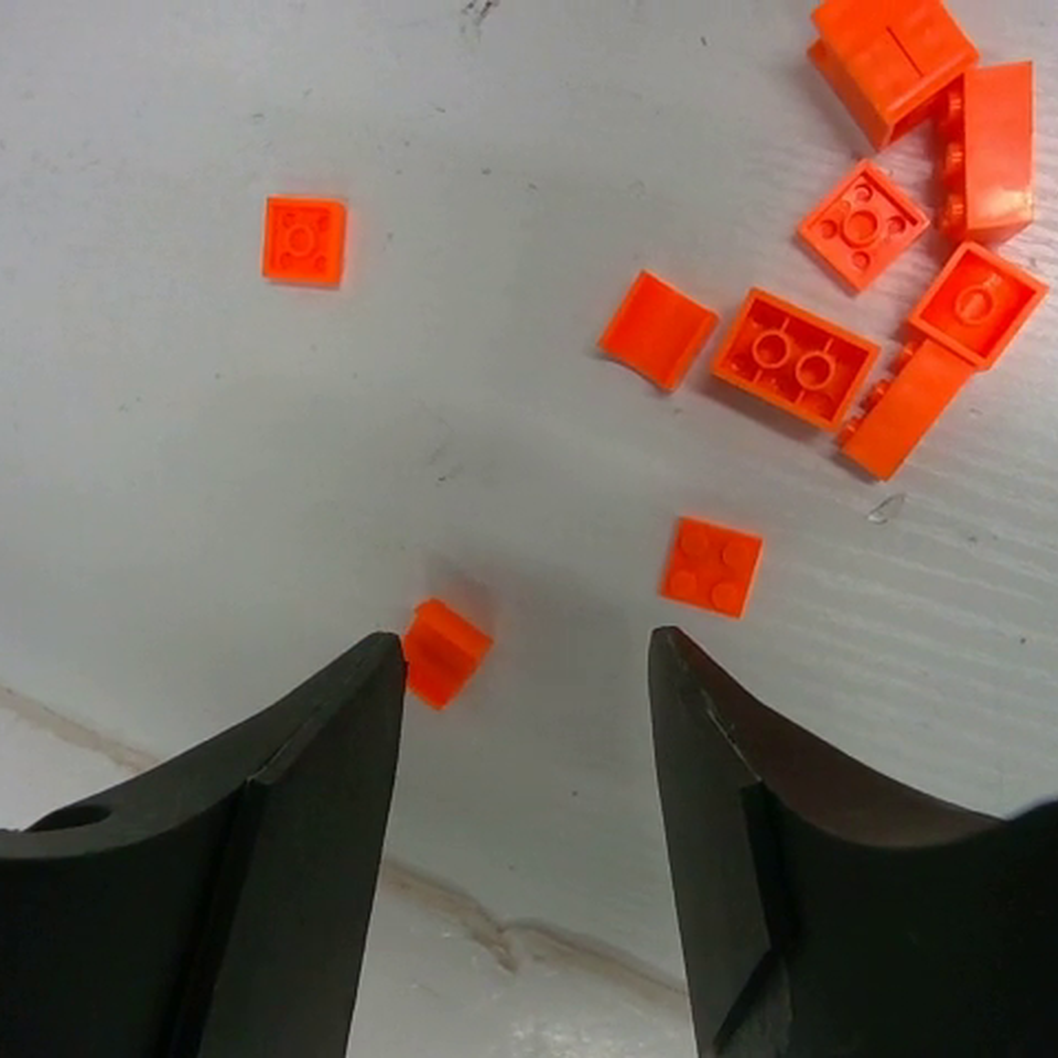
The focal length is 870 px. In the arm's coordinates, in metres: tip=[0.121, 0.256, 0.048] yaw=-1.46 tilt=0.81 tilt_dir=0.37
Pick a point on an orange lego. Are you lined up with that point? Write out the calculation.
Orange lego: pixel (867, 221)
Going straight down, the gripper lands at: (567, 617)
Error right in the image ≈ 0.055 m
Error up in the image ≈ 0.072 m
Image right, in the arm's axes = (cos(yaw), sin(yaw)) = (cos(-1.46), sin(-1.46)) = (0.111, -0.994)
Image up, in the arm's axes = (-sin(yaw), cos(yaw)) = (0.994, 0.111)
Move = error right × image right + error up × image up = 0.055 × (0.111, -0.994) + 0.072 × (0.994, 0.111) = (0.078, -0.047) m
New position = tip + move = (0.121, 0.256) + (0.078, -0.047) = (0.199, 0.209) m
Distance to move = √(0.078² + (-0.047)²) = 0.091 m
Lined up (within 0.02 m)? 0.091 ≥ 0.02, so no
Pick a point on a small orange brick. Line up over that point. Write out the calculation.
Small orange brick: pixel (303, 252)
Going straight down, the gripper lands at: (567, 617)
Error right in the image ≈ -0.051 m
Error up in the image ≈ 0.073 m
Image right, in the arm's axes = (cos(yaw), sin(yaw)) = (cos(-1.46), sin(-1.46)) = (0.111, -0.994)
Image up, in the arm's axes = (-sin(yaw), cos(yaw)) = (0.994, 0.111)
Move = error right × image right + error up × image up = -0.051 × (0.111, -0.994) + 0.073 × (0.994, 0.111) = (0.067, 0.059) m
New position = tip + move = (0.121, 0.256) + (0.067, 0.059) = (0.188, 0.315) m
Distance to move = √(0.067² + 0.059²) = 0.089 m
Lined up before moving (within 0.02 m)? 0.089 ≥ 0.02, so no
